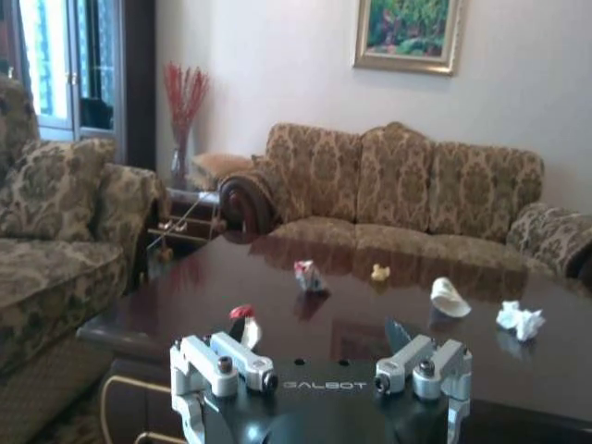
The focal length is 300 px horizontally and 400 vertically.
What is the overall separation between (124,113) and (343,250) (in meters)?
2.101

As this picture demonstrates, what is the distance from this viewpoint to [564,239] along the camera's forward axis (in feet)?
5.362

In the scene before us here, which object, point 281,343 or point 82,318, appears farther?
point 82,318

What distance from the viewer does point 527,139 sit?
2356mm

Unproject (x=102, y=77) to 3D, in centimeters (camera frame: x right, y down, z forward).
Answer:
(-163.1, -90.8, 245.0)

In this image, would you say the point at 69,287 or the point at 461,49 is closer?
the point at 69,287

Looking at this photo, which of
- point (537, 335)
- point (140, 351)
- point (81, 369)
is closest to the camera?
point (140, 351)

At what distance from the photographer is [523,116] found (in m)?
2.345

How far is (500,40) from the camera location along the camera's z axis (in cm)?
231.0

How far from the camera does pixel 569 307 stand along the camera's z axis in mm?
953

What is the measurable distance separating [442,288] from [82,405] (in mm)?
1332

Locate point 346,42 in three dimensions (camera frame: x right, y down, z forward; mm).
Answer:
(381, -1135, 2483)

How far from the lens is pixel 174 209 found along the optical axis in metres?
1.964

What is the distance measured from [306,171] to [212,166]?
71.0 cm

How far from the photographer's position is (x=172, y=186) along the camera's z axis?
91.77 inches

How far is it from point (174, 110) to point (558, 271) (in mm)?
2793

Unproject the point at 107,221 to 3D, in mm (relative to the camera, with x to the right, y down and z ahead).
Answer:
(-854, -10, 1321)

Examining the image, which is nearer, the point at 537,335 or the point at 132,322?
the point at 132,322

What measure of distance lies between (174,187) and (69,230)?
1138mm

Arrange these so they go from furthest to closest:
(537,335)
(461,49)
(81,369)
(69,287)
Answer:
(461,49) > (81,369) > (69,287) > (537,335)

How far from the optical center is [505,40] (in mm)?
2305

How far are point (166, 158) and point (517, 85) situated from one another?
9.930ft

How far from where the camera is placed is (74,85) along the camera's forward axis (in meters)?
2.429
